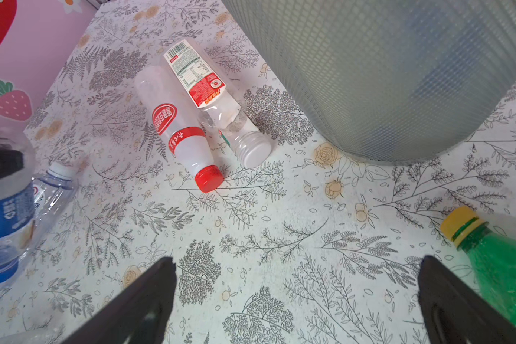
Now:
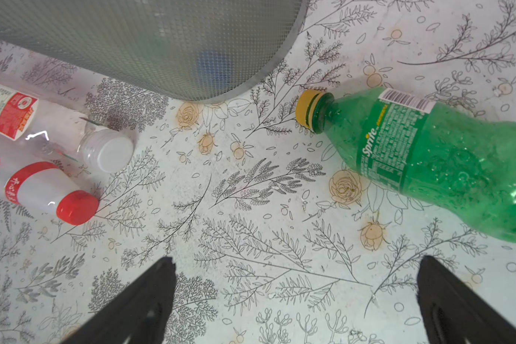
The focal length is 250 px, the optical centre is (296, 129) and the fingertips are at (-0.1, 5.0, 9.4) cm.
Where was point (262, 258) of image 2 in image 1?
[348, 327]
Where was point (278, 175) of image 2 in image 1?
[394, 261]
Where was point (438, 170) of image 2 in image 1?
out of view
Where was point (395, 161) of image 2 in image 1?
out of view
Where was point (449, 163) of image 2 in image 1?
out of view
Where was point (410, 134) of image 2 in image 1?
out of view
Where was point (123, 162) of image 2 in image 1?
[257, 163]
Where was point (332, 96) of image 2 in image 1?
[487, 226]
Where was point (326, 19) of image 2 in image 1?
[499, 143]
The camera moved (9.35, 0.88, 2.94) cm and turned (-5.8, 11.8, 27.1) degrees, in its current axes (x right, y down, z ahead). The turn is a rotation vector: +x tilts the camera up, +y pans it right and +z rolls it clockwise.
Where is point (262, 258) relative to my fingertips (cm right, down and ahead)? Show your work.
In image 1: (348, 327)
Lens distortion: small
Corrected for the turn = (348, 327) rotated by (5.8, -11.8, -27.1) degrees = (365, 253)
Disparity in x = 365 - 262 = 103 px
Pixels from centre = 365 - 296 = 69 px
Depth = (focal length * move right - pixels from centre * move ahead) / disparity = (250 * 9.35 - 69 * 2.94) / 103 = (2337.5 - 202.86) / 103 = 2134.64 / 103 = 20.7 cm
Right of the camera ~ -2.9 cm
Down from the camera ~ 10.0 cm
Offset = (right, down, depth) - fingertips = (-2.9, 10.0, 20.7) - (-0.1, 5.0, 9.4) = (-2.8, 5.0, 11.3) cm
If I closed now, would that point be between the fingertips? no
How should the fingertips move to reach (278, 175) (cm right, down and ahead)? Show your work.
In image 1: (394, 261)
Lens distortion: small
Corrected for the turn = (394, 261) rotated by (5.8, -11.8, -27.1) degrees = (375, 182)
Disparity in x = 375 - 278 = 97 px
Pixels from centre = 375 - 296 = 79 px
Depth = (focal length * move right - pixels from centre * move ahead) / disparity = (250 * 9.35 - 79 * 2.94) / 97 = (2337.5 - 232.26) / 97 = 2105.24 / 97 = 21.7 cm
Right of the camera ~ -1.6 cm
Down from the camera ~ 3.8 cm
Offset = (right, down, depth) - fingertips = (-1.6, 3.8, 21.7) - (-0.1, 5.0, 9.4) = (-1.5, -1.2, 12.3) cm
If I closed now, would that point be between the fingertips? no
